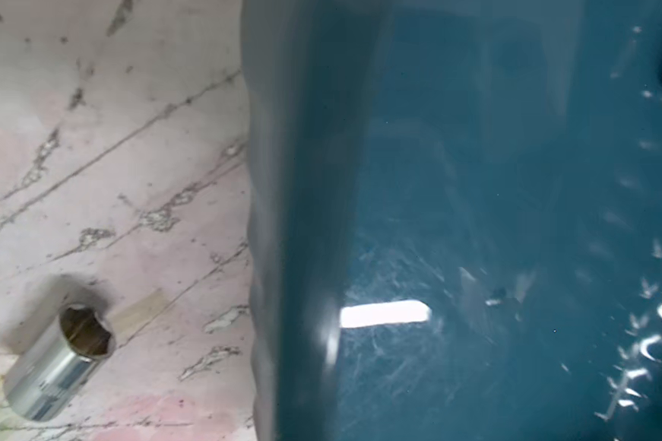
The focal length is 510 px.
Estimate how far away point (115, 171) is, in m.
0.12
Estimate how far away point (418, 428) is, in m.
0.17
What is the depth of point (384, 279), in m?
0.14
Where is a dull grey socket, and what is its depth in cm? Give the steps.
Position in the image: (72, 347)
Opposite edges: (34, 342), (82, 384)
Span in pixels = sqrt((82 - 34)^2 + (384 - 342)^2) = 64 px
Physical span: about 1.6 cm
Depth = focal length * physical span / span in pixels = 510 * 1.6 / 64 = 12.8 cm
